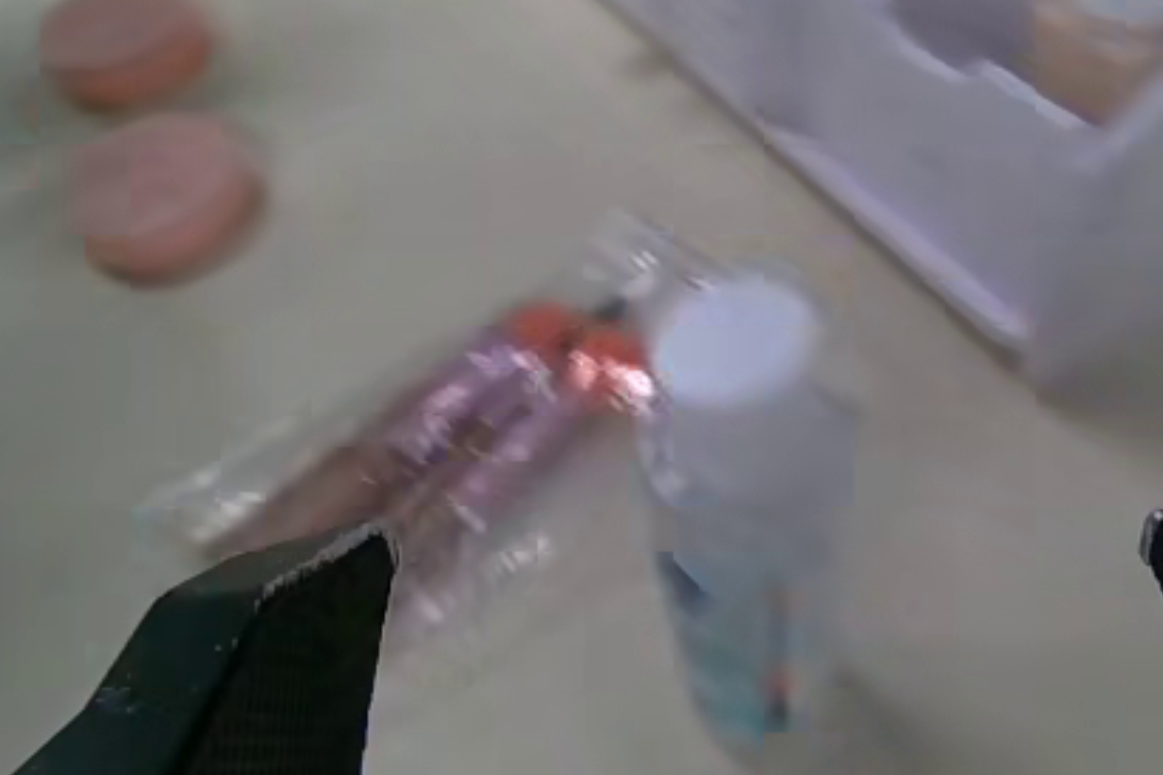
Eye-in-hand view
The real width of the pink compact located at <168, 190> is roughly 5 centimetres.
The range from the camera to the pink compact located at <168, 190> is 31 centimetres.
